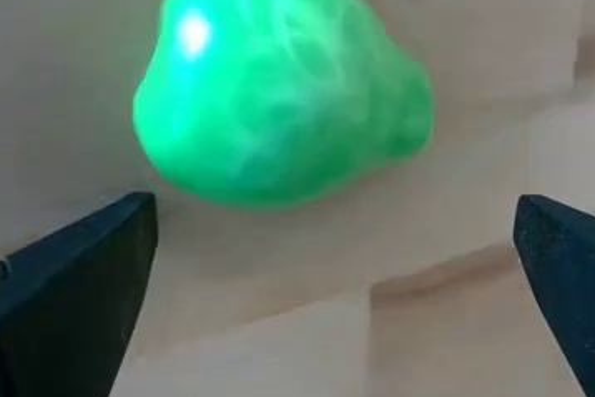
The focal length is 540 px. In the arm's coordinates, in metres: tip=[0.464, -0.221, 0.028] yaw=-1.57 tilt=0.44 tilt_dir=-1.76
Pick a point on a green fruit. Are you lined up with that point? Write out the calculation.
Green fruit: at (285, 93)
Spot straight below the gripper: (319, 206)
Offset right in the image ≈ -0.014 m
Offset up in the image ≈ 0.032 m
Image right, in the arm's axes = (cos(yaw), sin(yaw)) = (cos(-1.57), sin(-1.57)) = (0.001, -1.000)
Image up, in the arm's axes = (-sin(yaw), cos(yaw)) = (1.000, 0.001)
Move = offset right × image right + offset up × image up = -0.014 × (0.001, -1.000) + 0.032 × (1.000, 0.001) = (0.032, 0.014) m
Target = tip + move = (0.464, -0.221) + (0.032, 0.014) = (0.496, -0.207) m
Distance to move = √(0.032² + 0.014²) = 0.035 m
Lined up (within 0.02 m)? 0.035 ≥ 0.02, so no
